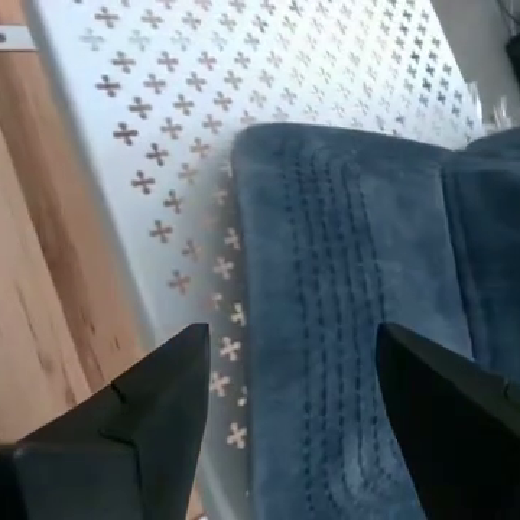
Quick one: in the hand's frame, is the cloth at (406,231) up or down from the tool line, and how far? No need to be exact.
up 0.01 metres

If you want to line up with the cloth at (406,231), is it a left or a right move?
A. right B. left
A. right

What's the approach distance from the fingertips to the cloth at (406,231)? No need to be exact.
0.05 metres

